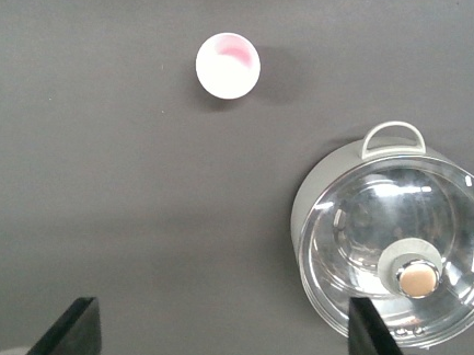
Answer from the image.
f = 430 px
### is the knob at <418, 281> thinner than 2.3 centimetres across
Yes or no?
No.

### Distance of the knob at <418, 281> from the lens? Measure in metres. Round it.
0.43

